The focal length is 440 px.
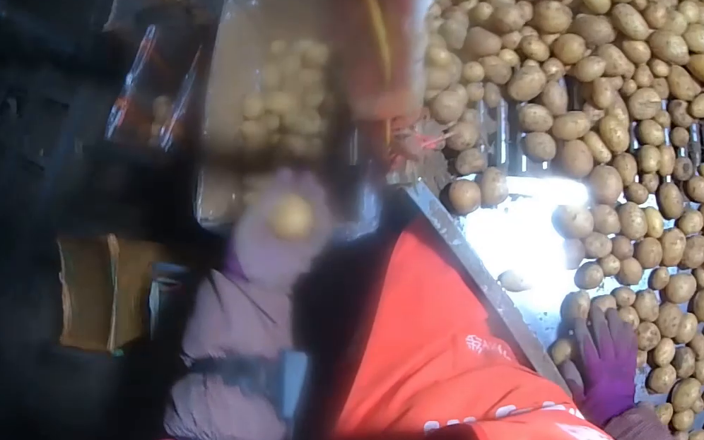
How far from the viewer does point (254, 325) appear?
0.404 m

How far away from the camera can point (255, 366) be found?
392 mm

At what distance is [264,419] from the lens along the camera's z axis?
0.365 metres

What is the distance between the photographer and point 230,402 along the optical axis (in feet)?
1.148

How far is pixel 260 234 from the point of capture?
1.494ft

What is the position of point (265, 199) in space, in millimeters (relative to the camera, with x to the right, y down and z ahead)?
(-92, -23, 465)

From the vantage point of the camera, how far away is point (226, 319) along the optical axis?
394mm

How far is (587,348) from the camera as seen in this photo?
47.9 centimetres

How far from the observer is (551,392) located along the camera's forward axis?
0.411m

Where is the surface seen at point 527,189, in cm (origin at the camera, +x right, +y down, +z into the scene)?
(24.3, -5.0, 57.5)

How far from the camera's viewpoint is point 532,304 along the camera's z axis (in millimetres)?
560

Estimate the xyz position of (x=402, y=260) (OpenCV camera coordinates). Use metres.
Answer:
(0.069, 0.054, 0.589)
